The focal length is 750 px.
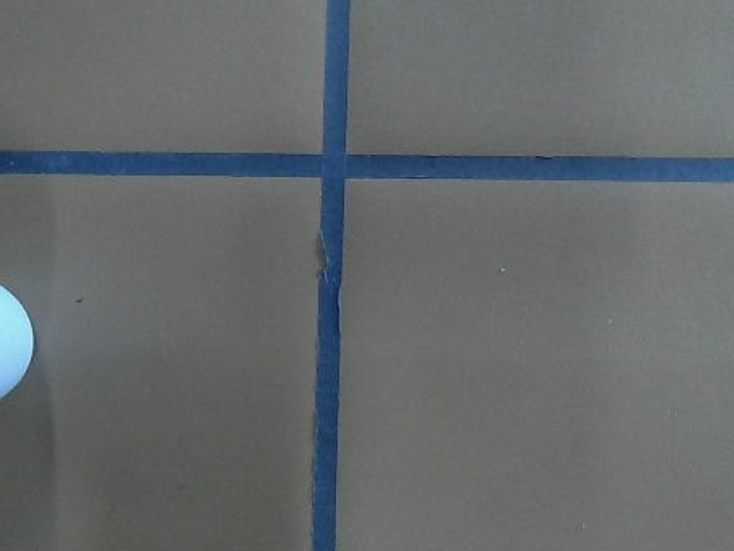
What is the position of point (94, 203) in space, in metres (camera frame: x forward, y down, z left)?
(0.327, -0.031, 0.118)

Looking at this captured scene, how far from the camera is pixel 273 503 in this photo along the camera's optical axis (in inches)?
12.51

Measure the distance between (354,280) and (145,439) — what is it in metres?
0.114

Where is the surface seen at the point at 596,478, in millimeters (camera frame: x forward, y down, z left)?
(314, 86, -97)

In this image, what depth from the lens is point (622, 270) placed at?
31.9 centimetres

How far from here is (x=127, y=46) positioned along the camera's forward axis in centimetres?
33.0

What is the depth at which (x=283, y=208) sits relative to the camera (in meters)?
0.324

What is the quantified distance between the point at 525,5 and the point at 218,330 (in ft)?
0.625

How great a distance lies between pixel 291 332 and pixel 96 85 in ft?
0.449

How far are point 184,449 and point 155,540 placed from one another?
4.2 centimetres

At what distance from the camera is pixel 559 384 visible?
31.7 cm

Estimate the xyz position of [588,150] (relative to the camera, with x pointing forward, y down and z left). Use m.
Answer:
(0.322, -0.053, -0.093)

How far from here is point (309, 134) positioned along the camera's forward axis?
32.5 cm

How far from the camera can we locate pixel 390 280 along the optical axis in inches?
12.65

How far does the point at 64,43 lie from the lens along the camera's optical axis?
13.02 inches

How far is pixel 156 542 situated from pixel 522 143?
232mm

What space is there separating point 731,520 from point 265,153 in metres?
0.251

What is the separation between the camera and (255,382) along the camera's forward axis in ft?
1.052
